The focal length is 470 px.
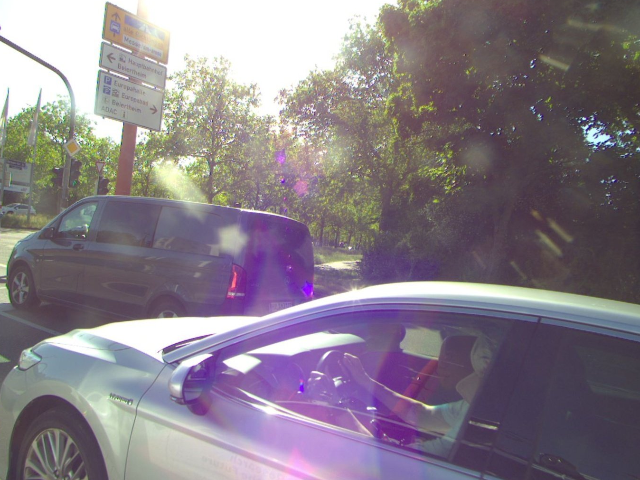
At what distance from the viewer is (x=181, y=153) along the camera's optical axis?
1304 inches

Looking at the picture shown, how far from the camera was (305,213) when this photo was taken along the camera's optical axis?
30.4 metres

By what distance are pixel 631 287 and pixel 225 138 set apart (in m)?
26.5

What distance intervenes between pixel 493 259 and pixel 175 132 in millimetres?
28119

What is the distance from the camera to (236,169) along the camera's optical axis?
108 ft

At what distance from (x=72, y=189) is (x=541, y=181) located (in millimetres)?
12882

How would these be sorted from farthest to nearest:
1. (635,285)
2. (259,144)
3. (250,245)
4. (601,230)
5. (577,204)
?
(259,144) > (577,204) > (601,230) > (635,285) > (250,245)

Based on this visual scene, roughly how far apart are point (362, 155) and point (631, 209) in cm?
1698

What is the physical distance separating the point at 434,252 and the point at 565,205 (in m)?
4.79

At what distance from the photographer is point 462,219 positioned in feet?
56.4

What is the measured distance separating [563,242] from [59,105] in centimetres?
3917

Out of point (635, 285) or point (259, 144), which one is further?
point (259, 144)

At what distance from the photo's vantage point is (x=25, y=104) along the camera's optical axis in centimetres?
3752

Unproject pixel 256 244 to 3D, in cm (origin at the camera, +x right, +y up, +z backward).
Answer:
(-69, -5, -502)

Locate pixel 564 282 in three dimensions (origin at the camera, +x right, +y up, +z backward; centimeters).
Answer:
(665, -111, -1334)

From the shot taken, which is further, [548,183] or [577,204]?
[577,204]

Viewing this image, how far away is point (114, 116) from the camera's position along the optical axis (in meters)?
12.4

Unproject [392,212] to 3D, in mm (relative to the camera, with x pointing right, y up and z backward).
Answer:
(5096, 1864, -33879)

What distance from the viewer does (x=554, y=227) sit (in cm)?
1692

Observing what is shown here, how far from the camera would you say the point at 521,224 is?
702 inches

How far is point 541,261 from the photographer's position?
15.1 m

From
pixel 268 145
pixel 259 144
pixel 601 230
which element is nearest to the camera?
pixel 601 230

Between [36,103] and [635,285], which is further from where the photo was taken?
[36,103]
